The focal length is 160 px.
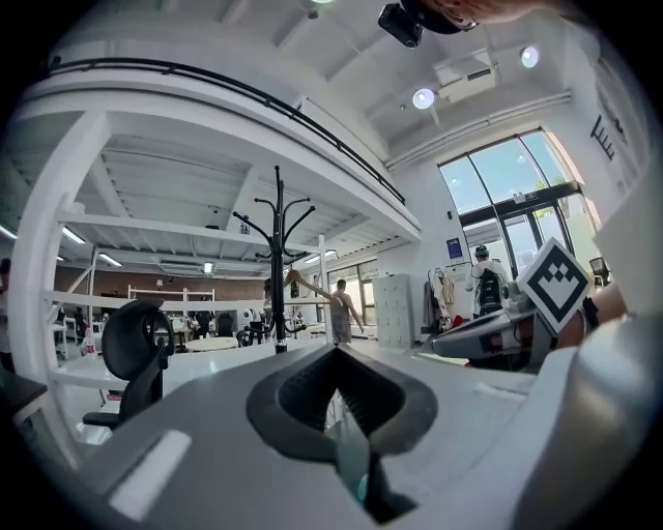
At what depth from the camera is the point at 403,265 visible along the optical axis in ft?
12.437

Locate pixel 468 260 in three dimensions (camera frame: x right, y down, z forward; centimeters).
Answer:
(298.1, -7.2, 280.6)

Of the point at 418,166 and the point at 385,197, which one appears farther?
the point at 418,166

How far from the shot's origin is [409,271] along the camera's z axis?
12.053ft

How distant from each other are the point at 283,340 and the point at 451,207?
166.73 inches

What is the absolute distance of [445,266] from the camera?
122.60 inches

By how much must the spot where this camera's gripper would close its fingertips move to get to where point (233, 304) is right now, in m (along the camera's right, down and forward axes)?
(-0.565, 0.179, 0.666)

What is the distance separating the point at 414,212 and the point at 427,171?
1.226 meters

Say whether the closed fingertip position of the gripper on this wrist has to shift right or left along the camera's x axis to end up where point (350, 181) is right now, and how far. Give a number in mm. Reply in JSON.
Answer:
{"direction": "right", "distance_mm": 207}

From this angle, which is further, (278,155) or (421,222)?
(421,222)

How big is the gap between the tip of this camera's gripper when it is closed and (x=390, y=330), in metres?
4.121

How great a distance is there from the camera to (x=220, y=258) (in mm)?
1228

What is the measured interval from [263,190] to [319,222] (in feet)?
4.072

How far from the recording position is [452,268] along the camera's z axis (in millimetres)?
3025

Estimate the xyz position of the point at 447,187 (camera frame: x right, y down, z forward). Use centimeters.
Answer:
(279.8, -186.7, 312.2)

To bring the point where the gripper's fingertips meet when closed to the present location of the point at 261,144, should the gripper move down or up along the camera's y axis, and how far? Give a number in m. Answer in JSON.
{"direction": "up", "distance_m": 1.019}

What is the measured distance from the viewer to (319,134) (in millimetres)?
1925

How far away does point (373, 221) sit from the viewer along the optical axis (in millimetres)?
2721

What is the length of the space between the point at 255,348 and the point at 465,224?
4633mm

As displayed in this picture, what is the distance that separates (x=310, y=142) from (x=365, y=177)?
34.02 inches

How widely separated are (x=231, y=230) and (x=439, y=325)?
180.48 inches

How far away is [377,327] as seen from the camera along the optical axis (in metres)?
3.848

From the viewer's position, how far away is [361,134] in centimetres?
306.9

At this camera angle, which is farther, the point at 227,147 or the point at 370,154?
the point at 370,154

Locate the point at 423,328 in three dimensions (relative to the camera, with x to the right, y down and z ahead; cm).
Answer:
(216.6, 157.0, 330.0)

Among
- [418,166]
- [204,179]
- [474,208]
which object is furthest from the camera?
[418,166]

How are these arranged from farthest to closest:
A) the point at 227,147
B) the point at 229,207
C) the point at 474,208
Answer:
1. the point at 474,208
2. the point at 229,207
3. the point at 227,147
